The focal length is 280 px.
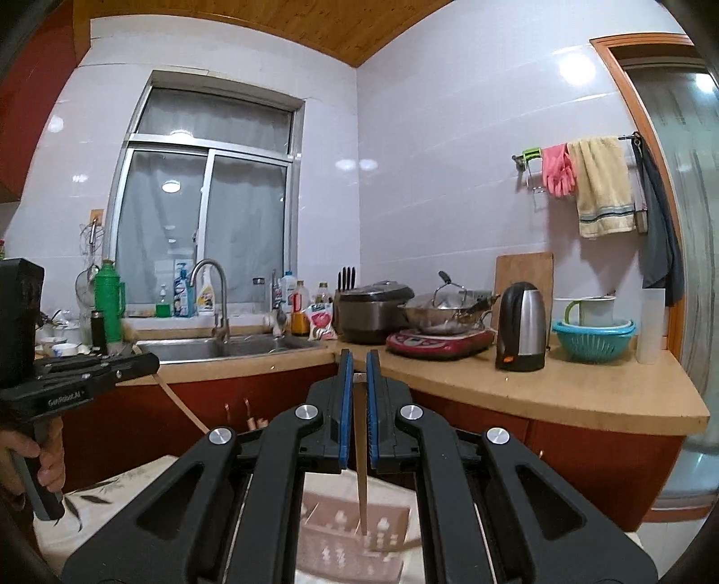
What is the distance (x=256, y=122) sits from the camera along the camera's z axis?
5.221ft

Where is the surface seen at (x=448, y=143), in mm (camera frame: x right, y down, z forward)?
(453, -749, 1235)

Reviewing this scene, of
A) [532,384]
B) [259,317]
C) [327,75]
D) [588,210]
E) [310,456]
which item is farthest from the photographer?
[327,75]

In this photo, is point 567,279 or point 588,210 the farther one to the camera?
point 567,279

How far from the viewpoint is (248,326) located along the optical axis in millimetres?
1331

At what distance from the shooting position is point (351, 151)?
180.5 centimetres

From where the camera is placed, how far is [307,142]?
1594 mm

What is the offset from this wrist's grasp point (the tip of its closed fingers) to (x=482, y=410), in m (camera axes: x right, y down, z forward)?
(0.269, 0.230, 0.399)

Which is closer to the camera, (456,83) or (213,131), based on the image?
(456,83)

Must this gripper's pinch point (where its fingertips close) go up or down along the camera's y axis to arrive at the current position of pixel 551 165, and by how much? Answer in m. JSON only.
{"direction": "up", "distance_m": 0.476}

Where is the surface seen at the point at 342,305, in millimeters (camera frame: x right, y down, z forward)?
(-73, 68, 1162)

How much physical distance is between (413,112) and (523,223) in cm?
98.0

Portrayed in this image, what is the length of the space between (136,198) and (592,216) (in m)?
2.140

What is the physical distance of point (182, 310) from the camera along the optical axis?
3.745 ft

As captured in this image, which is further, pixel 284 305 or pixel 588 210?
pixel 284 305

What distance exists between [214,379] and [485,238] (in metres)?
1.175

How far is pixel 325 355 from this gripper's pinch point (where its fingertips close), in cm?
88.9

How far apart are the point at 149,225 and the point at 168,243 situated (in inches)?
6.71

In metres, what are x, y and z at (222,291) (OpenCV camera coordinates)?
(-0.634, 0.010, 1.169)

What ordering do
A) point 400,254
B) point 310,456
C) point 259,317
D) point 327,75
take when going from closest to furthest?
point 310,456 → point 259,317 → point 400,254 → point 327,75

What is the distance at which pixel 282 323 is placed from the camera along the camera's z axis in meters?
1.339

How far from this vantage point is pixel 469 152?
1.141 metres

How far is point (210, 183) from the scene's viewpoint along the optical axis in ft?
4.347

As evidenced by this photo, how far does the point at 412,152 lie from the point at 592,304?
1.231 m

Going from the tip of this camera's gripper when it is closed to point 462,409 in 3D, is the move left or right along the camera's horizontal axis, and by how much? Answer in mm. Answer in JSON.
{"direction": "right", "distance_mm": 237}

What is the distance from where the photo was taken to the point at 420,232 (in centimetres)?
141.6

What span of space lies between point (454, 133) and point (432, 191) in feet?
1.115
